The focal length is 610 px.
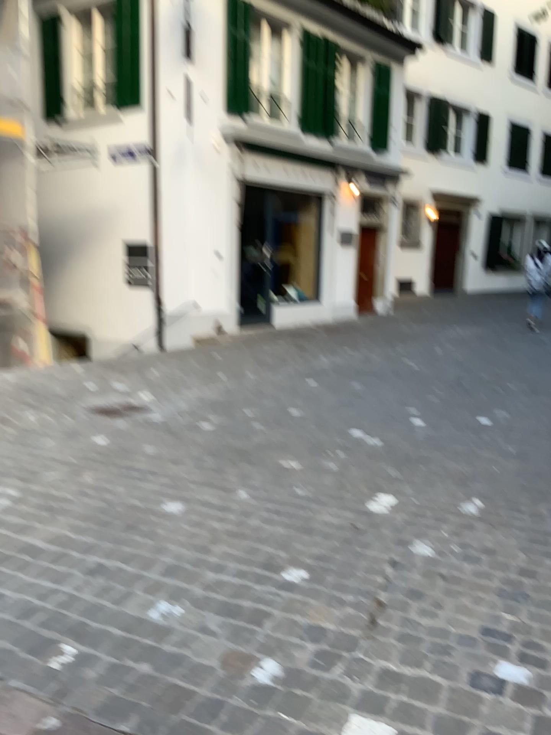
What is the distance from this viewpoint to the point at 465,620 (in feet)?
6.65

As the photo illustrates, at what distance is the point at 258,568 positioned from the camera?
2363 millimetres

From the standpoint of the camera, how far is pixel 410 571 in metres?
2.35

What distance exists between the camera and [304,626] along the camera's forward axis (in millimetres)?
1986

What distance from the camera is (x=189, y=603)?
212 cm

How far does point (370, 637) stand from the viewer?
1929 mm

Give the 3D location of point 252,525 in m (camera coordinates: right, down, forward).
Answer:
(-0.10, 0.75, 2.75)

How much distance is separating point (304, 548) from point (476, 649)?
83 cm

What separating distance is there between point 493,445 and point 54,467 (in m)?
2.78

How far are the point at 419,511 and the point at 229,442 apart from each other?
5.05ft

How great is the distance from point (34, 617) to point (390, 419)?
3195mm

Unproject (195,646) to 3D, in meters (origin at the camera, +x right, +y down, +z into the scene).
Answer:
(-0.24, 0.88, 1.89)

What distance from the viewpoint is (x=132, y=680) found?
5.72 ft

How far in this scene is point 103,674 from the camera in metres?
1.77

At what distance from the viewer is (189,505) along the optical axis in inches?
117

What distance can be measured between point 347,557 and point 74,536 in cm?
116

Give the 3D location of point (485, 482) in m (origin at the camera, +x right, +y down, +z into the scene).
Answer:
(1.15, 0.67, 3.36)
